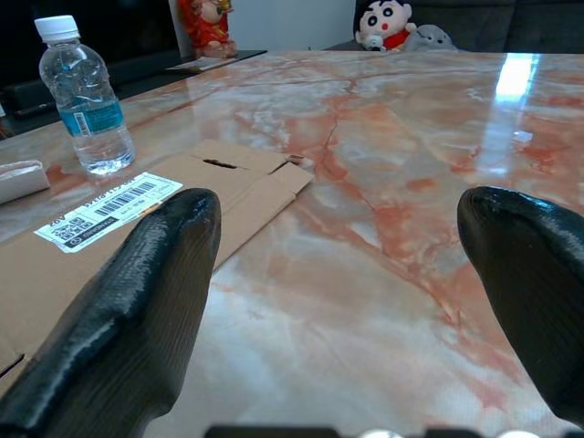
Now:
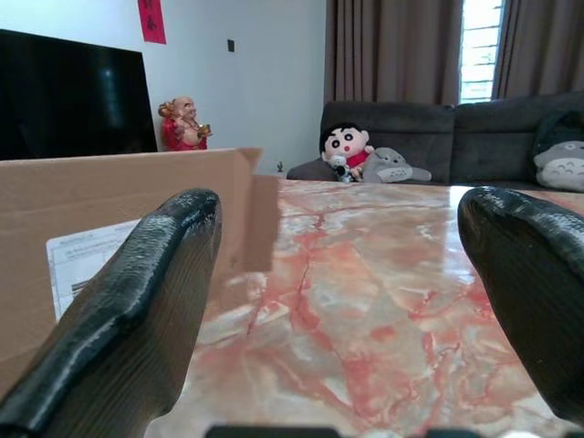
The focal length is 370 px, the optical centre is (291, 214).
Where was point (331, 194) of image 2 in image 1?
[365, 62]
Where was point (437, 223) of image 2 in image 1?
[489, 86]
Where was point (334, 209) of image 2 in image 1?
[368, 75]
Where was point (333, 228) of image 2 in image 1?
[366, 91]
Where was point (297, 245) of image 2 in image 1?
[324, 106]
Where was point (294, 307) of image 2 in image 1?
[319, 161]
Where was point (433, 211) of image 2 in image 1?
[486, 75]
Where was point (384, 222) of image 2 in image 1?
[426, 86]
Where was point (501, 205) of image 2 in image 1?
on the gripper
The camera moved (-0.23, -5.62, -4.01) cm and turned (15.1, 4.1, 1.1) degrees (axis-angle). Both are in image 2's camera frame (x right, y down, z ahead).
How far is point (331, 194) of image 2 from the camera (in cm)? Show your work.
In image 1: (365, 62)
Lens distortion: small
Corrected for the turn = (365, 62) rotated by (-15.1, -4.1, -1.1) degrees = (332, 167)
Shift in y = 167 - 194 = -27 px
Pixels from centre = 167 - 214 = -47 px
Depth = (focal length * move down - pixels from centre * move ahead) / shift = (370 * (-5.62) - (-47) * (-4.01)) / (-27) = (-2079.4 - 188.47) / (-27) = -2267.87 / (-27) = 84.0 cm
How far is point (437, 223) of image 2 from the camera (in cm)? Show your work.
In image 1: (489, 86)
Lens distortion: small
Corrected for the turn = (489, 86) rotated by (-15.1, -4.1, -1.1) degrees = (445, 188)
Shift in y = 188 - 223 = -35 px
Pixels from centre = 188 - 214 = -26 px
Depth = (focal length * move down - pixels from centre * move ahead) / shift = (370 * (-5.62) - (-26) * (-4.01)) / (-35) = (-2079.4 - 104.26) / (-35) = -2183.66 / (-35) = 62.4 cm
